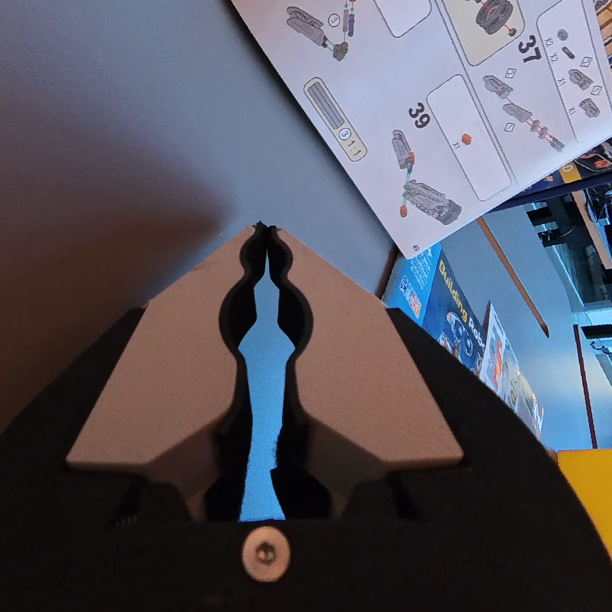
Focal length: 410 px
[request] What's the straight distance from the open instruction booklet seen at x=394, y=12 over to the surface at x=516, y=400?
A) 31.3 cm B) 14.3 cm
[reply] A)
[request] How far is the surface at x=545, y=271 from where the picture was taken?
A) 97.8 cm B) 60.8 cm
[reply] B)
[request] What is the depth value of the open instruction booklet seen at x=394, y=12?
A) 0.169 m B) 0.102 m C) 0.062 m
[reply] A)
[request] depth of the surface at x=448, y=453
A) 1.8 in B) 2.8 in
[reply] B)
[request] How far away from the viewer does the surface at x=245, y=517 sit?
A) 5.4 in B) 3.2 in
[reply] A)
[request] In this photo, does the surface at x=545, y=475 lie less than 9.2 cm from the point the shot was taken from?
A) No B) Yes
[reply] B)
